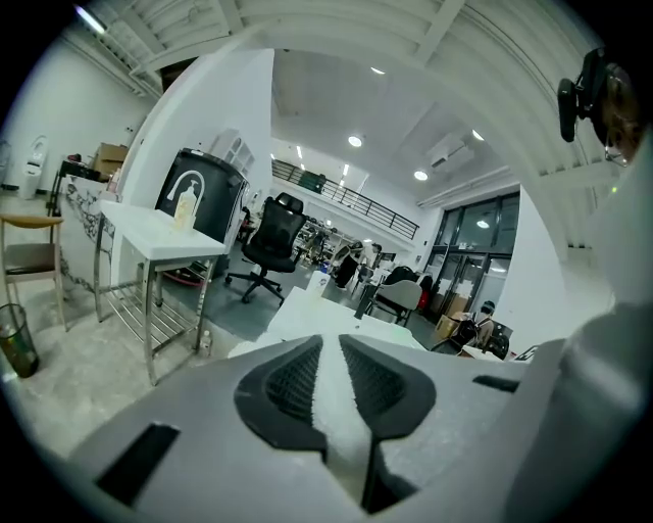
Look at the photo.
greater camera distance (the spot at pixel (x=203, y=353), the spot at pixel (x=225, y=271)) = spot at pixel (x=225, y=271)
distance camera to the spot at pixel (x=317, y=125) (m) = 5.07
depth to the spot at pixel (x=355, y=219) (m) = 6.53
larger camera distance the spot at pixel (x=340, y=174) or the spot at pixel (x=465, y=189) = spot at pixel (x=340, y=174)
